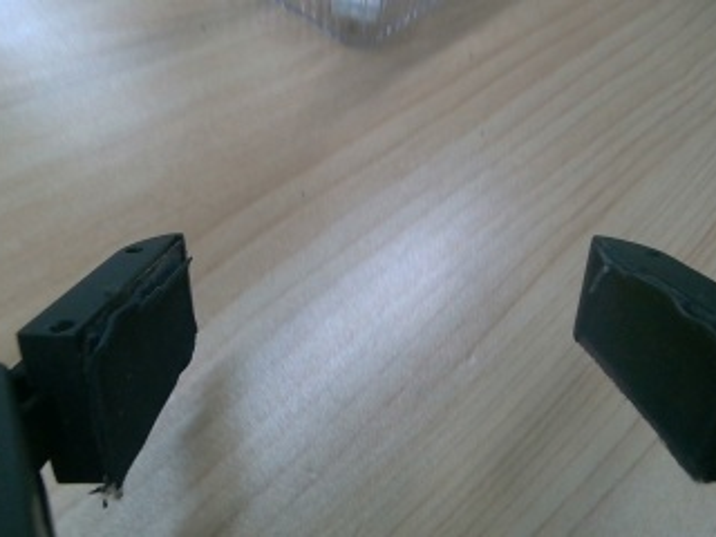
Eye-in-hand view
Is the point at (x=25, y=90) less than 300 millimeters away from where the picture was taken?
Yes.
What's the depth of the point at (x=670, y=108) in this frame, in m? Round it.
Approximately 0.19 meters.
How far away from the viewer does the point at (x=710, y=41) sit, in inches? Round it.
Approximately 8 inches.
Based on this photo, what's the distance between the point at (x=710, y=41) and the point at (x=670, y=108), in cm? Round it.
Approximately 6 centimeters.
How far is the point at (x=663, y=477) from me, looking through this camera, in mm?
Approximately 116 millimeters.
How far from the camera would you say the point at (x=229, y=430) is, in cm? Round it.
Approximately 11 centimeters.
